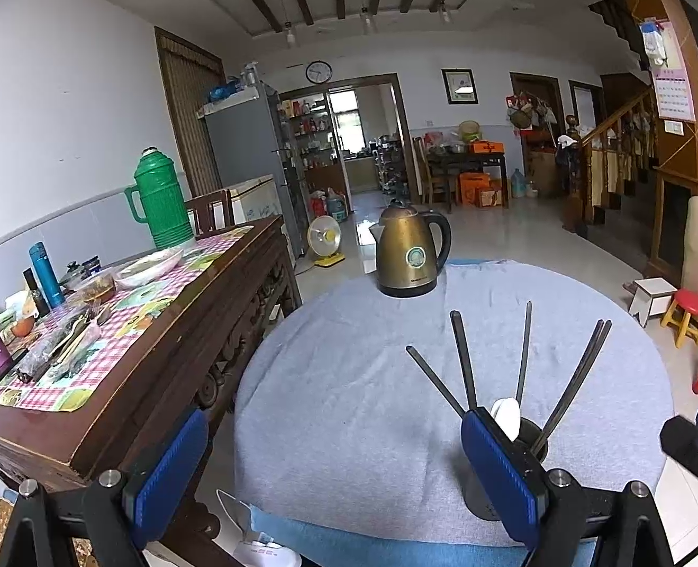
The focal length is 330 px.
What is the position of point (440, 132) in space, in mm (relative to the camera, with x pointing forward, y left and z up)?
(4280, -1341, 2241)

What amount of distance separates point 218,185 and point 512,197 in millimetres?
3969

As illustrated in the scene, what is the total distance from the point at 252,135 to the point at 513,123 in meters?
3.829

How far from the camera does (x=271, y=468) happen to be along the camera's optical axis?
0.398 metres

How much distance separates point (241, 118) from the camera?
8.658 feet

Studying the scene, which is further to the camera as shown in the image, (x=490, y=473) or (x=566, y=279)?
(x=566, y=279)

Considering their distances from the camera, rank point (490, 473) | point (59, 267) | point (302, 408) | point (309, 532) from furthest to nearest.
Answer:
1. point (59, 267)
2. point (302, 408)
3. point (309, 532)
4. point (490, 473)

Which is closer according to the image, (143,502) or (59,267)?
(143,502)

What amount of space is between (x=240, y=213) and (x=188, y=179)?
1008 millimetres

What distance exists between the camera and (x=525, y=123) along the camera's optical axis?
4026 mm

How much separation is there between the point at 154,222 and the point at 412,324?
0.750m

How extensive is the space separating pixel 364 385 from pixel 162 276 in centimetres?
51.3

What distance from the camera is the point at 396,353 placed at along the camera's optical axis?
599 millimetres

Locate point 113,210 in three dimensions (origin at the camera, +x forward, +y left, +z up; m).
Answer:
(1.426, 1.287, 0.448)

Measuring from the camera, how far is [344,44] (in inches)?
147.68

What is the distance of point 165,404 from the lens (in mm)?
368

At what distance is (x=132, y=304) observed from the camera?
0.541 m

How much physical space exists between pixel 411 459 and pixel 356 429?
0.100 m

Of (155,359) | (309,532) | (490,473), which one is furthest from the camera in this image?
(155,359)

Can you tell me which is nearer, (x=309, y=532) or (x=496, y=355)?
(x=309, y=532)

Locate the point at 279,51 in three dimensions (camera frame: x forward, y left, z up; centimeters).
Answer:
(373.9, 92.2, 339.8)

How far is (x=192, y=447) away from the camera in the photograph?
0.090 meters

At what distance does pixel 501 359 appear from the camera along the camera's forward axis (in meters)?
0.521
